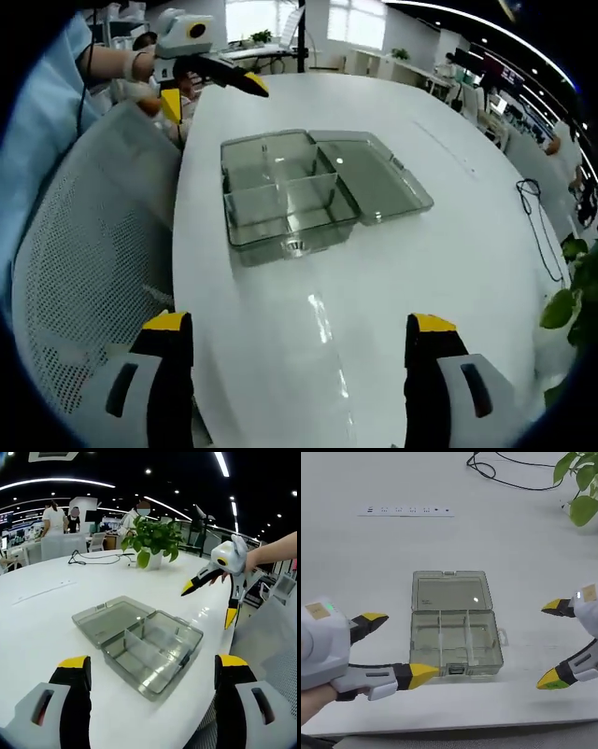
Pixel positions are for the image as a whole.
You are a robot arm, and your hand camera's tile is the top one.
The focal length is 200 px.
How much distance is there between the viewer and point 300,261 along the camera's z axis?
191mm

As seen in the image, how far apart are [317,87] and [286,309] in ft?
2.081

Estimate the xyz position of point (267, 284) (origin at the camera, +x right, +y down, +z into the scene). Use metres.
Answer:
(-0.030, 0.051, 0.177)

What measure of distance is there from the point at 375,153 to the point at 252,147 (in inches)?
6.93

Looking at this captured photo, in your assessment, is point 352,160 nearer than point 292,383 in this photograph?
No

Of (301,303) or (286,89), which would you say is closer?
(301,303)

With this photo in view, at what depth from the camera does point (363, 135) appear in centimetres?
27.9

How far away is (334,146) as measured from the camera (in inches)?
10.17

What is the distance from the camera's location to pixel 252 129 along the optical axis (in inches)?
12.95

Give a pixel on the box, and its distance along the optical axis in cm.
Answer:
(280, 199), 19.7 cm

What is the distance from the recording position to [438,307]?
163 mm

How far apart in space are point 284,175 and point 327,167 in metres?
0.066

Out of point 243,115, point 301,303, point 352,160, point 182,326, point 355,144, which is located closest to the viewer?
point 182,326

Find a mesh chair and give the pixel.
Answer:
[92,244]

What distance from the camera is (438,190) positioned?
0.868 feet

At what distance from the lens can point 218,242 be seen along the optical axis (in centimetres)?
19.9

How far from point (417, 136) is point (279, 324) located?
0.474m

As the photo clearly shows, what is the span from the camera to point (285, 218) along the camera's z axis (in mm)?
217

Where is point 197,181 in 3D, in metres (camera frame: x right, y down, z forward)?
(-0.146, -0.067, 0.249)
